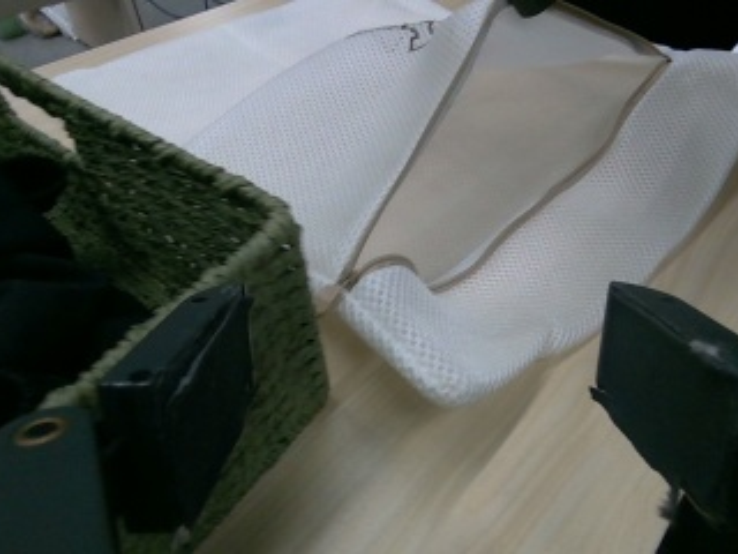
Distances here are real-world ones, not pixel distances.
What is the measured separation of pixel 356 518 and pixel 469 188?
214 mm

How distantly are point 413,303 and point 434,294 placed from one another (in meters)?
0.048

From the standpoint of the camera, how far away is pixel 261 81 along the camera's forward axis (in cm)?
44.1

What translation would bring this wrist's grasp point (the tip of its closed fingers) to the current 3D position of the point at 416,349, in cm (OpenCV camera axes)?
(0.7, 2.4, 10.6)

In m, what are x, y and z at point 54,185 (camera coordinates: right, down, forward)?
(-0.151, -0.044, 0.244)

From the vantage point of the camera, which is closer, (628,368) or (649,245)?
(628,368)

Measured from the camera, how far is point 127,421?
0.219 feet

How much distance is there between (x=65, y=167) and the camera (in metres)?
0.245

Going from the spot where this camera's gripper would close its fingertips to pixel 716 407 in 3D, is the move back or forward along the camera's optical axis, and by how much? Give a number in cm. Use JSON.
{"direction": "back", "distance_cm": 4.8}

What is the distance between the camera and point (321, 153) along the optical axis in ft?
1.045

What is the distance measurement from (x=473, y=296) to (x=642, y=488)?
4.81 inches

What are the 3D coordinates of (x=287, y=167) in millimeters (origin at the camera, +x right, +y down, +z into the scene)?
(-51, -68, 315)

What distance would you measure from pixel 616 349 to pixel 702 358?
2.1cm

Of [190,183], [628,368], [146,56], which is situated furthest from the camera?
[146,56]

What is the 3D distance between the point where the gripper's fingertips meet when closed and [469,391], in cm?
11.6

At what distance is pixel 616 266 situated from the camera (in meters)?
0.294

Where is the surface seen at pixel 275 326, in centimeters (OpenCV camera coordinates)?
(-3.2, 1.7, 17.3)

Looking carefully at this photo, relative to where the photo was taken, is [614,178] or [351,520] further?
[614,178]

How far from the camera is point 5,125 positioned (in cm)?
26.1

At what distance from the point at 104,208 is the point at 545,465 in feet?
0.789

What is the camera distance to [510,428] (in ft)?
0.772

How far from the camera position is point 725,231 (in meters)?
0.315

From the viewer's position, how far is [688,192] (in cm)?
32.9

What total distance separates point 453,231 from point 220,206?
0.555 feet

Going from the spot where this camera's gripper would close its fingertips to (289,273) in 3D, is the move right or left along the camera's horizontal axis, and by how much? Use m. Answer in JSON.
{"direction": "left", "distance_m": 0.040}

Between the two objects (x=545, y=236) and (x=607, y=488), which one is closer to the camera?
(x=607, y=488)

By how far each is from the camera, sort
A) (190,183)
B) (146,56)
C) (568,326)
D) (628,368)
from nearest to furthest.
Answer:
(628,368)
(190,183)
(568,326)
(146,56)
